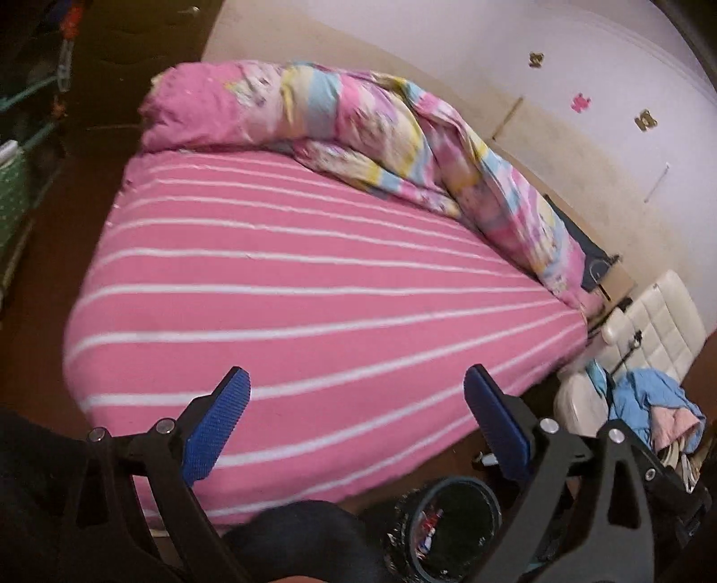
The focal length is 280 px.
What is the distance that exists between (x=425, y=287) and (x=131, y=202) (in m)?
0.57

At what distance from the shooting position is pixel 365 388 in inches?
12.74

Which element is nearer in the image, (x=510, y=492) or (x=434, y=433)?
(x=434, y=433)

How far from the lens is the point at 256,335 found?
297mm

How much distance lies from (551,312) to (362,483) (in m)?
0.86

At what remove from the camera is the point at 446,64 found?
1.49m

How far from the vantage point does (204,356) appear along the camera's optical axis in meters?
0.25

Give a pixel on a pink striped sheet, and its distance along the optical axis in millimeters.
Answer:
(291,278), 384 millimeters

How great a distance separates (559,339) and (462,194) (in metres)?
0.57

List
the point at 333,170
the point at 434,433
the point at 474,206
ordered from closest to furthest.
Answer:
1. the point at 434,433
2. the point at 333,170
3. the point at 474,206

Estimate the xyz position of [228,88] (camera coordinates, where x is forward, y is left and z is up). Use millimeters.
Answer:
(471, 304, 486)

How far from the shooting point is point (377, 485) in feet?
1.04

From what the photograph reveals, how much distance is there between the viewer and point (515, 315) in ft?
2.07

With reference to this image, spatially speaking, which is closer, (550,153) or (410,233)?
(410,233)

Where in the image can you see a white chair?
[659,341]

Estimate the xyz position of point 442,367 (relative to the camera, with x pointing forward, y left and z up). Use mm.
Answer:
(401, -133, -115)

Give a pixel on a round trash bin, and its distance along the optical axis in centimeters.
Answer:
[484,493], 47.0 centimeters

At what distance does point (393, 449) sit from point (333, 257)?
31.2 centimetres

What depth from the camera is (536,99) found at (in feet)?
4.58

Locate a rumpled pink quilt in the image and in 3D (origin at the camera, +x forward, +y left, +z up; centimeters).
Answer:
[359, 126], at (60.0, -0.7, 41.5)

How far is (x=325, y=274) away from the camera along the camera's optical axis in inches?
16.57
